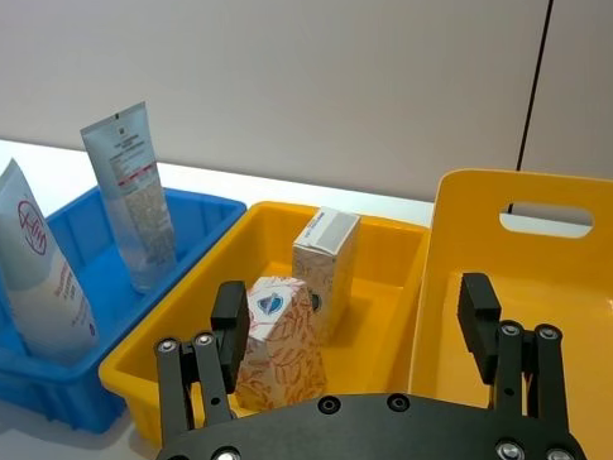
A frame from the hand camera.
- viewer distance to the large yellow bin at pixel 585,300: 16.4 inches
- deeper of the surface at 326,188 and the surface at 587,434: the surface at 326,188
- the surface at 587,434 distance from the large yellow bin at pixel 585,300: 5.3 inches
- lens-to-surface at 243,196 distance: 24.9 inches
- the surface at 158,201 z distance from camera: 17.1 inches
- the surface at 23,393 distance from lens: 14.2 inches
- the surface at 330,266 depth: 14.0 inches
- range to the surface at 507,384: 5.4 inches
